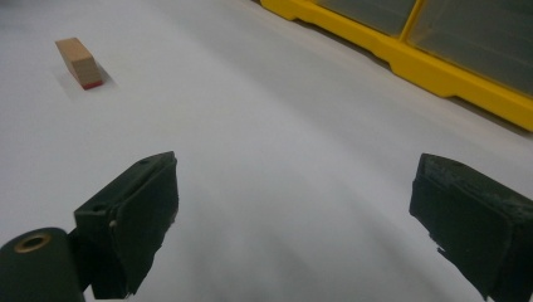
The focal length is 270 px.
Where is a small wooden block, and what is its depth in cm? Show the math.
Position in the image: (78, 59)
Endpoints: (69, 39), (92, 87)
Size in pixels = sqrt((92 - 69)^2 + (87 - 39)^2) = 53 px
True size ≈ 3.8 cm
Depth = focal length * true size / size in pixels = 270 * 3.8 / 53 = 19.4 cm
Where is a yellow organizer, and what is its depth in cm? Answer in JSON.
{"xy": [443, 52], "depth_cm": 23.5}
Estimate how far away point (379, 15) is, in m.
0.263
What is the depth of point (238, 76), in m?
0.239
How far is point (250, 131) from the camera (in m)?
0.193
